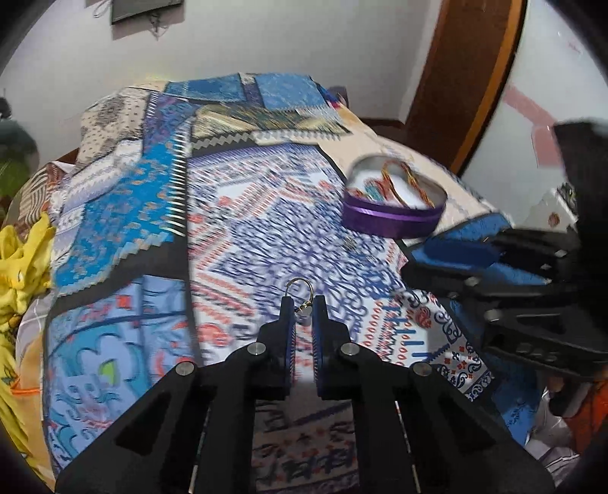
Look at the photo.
[request] Can you tell if the bedspread near 236,213 is more than 10 centimetres away from the camera? (Y/N)
[reply] Y
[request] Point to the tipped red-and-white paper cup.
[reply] Not visible
[request] how far behind the spot at pixel 228,248, depth-wise, is the spot at pixel 196,61 in cm? Roughly is fine. Say it as you would aloud.
[reply] Seventy-two centimetres
[request] Give the depth of the spot at pixel 341,62 relative to the camera. Answer in cm. Roughly is fine. Say it as you would aloud.
[reply] One hundred twenty-six centimetres
[request] How far is the heart tin from where the picture was taken in cm? Roughly is fine. Say it as you would aloud.
[reply] Seventeen centimetres
